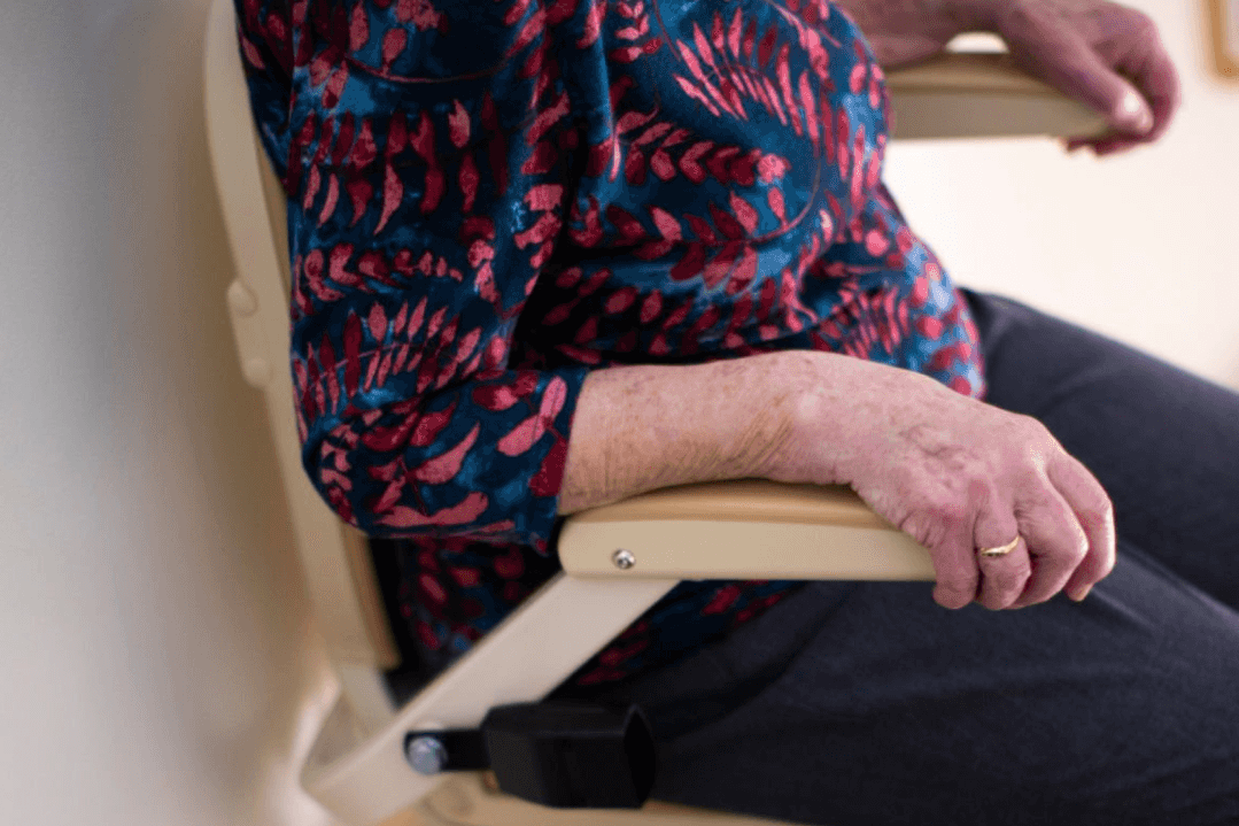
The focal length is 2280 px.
The cream armrest at x=605, y=610 — depth (m)? About 1.29 m
